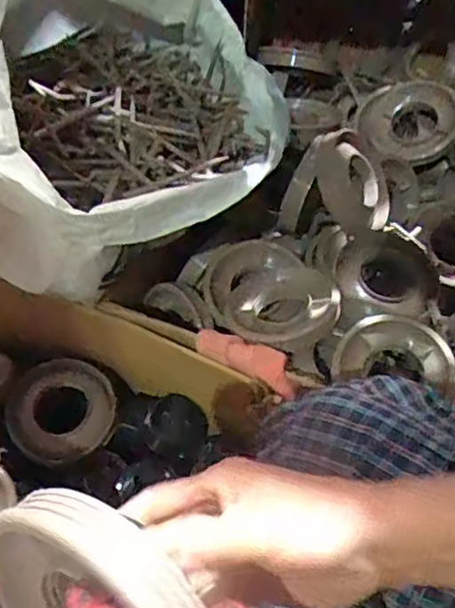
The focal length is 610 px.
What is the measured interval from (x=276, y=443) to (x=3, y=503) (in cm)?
29.6

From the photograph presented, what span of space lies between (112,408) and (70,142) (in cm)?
30.3

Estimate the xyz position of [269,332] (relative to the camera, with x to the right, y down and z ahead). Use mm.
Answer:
(45, 31, 654)

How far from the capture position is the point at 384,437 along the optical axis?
0.463 metres

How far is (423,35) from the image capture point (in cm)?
117.3

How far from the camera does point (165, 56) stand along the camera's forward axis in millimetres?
851

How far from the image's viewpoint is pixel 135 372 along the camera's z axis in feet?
2.426

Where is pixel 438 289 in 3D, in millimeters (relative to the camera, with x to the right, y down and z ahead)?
(265, -17, 768)

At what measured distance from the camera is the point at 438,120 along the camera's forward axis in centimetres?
90.5

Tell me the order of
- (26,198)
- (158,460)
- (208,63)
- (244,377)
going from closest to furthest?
(26,198) → (244,377) → (158,460) → (208,63)

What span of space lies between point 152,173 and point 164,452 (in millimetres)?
304

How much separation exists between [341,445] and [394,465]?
0.043m

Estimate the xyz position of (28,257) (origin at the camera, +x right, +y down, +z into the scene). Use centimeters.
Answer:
(-21.0, -4.8, 65.5)

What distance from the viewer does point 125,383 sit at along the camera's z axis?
30.41 inches

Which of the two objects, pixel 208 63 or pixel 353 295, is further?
pixel 208 63

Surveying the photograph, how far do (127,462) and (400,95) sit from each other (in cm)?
63.6

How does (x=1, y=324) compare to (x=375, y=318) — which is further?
(x=1, y=324)

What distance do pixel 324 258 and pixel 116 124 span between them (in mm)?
302

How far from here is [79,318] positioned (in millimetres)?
705

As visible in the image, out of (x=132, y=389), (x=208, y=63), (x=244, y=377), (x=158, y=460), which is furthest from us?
(x=208, y=63)

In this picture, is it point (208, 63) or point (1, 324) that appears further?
point (208, 63)

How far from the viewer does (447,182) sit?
86.1 cm

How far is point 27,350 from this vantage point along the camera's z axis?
79.2 cm
